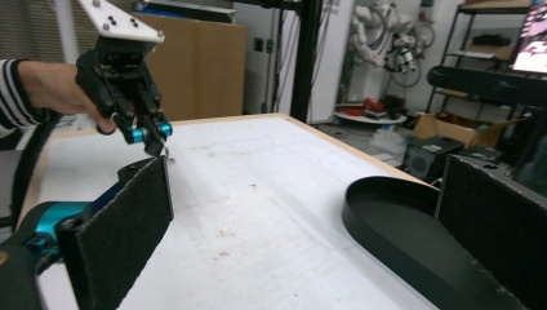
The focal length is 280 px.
Input: If I'm looking through this camera, how far away is the point at [27, 20]?
Output: 1.61m
Input: Which is nearer to the camera, would you say: the point at [492, 105] or the point at [435, 255]?
Output: The point at [435, 255]
Input: In this picture, how far from the camera is the point at [379, 25]?
Output: 2.82m
